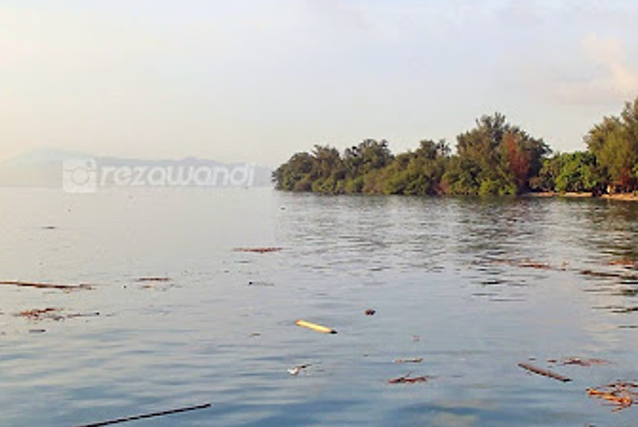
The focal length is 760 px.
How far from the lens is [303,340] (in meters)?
17.9

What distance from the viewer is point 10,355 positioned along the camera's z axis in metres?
16.8

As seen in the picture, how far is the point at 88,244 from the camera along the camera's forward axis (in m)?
47.5

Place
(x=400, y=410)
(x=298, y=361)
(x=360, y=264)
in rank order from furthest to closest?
(x=360, y=264) > (x=298, y=361) > (x=400, y=410)

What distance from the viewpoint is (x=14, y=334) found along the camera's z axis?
19.2 m

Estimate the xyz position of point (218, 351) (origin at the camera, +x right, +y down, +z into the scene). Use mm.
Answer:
(-2195, 3048, 16868)

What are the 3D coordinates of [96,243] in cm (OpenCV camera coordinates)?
(-1381, 192, 4908)

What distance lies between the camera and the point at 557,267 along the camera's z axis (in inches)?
1308

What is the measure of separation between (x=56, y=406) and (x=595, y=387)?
361 inches

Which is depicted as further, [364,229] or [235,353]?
[364,229]

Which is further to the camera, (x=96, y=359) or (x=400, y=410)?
(x=96, y=359)

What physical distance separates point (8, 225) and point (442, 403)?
198ft

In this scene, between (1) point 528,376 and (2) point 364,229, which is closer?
(1) point 528,376

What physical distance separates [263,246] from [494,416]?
117ft

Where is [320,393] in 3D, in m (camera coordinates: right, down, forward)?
(0.04, 3.11, 13.05)

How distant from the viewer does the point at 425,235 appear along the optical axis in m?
56.7

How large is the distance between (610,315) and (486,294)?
5.26 m

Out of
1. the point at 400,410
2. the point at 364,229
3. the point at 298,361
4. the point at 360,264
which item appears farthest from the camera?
the point at 364,229

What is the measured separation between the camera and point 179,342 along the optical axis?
17994mm

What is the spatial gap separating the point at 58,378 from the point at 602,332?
40.5ft

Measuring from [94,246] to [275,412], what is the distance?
119 ft

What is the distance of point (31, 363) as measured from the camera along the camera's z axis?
52.5ft

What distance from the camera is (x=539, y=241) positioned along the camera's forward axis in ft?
166
